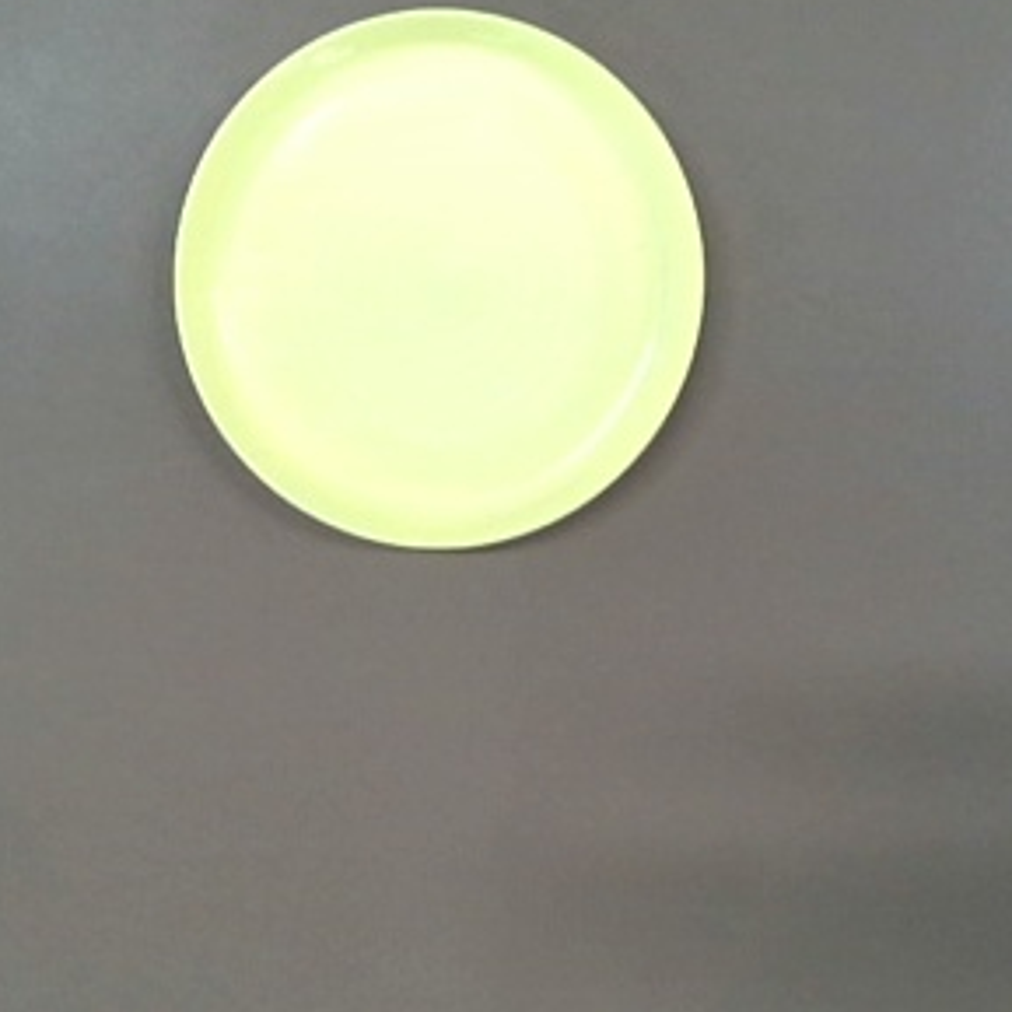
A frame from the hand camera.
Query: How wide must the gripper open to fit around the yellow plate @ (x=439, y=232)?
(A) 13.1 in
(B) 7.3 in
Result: (B) 7.3 in
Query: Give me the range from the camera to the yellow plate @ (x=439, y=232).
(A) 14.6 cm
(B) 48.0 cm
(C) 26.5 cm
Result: (B) 48.0 cm
